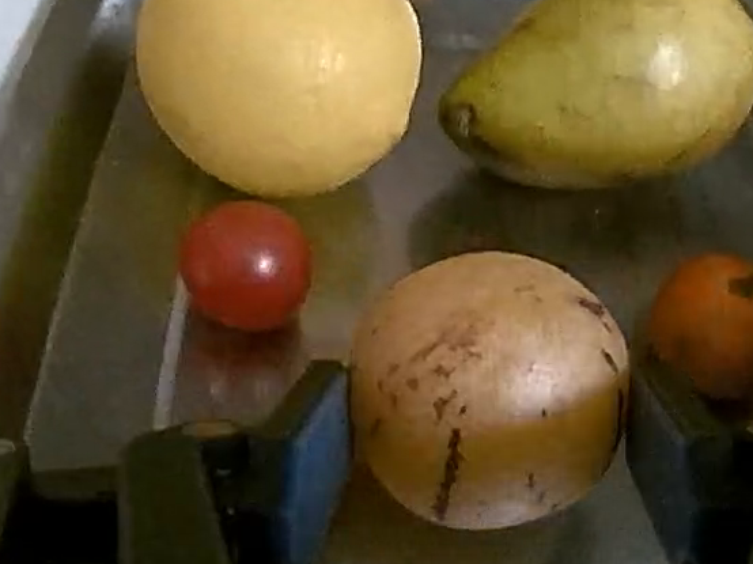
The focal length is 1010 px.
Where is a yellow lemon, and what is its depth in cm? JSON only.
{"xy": [277, 68], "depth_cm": 18.2}
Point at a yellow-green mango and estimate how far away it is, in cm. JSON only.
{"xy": [609, 68], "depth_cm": 20.7}
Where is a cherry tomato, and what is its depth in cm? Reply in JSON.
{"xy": [248, 267], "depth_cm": 17.4}
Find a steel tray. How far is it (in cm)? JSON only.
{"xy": [45, 233], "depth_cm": 18.2}
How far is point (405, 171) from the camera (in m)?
0.229
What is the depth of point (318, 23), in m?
0.187
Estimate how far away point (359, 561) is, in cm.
15.6
